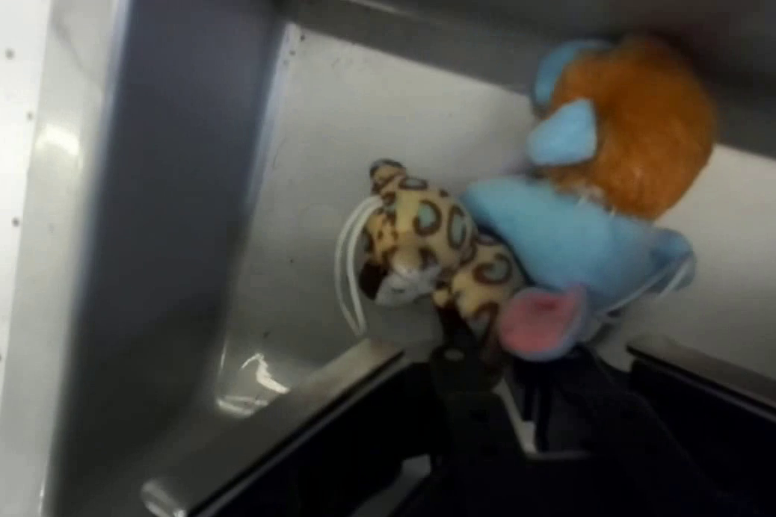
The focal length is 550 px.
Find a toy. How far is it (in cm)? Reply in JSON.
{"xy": [621, 139], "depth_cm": 13.0}
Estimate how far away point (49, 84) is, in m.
0.11
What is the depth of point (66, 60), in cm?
10.7
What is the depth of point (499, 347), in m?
0.14
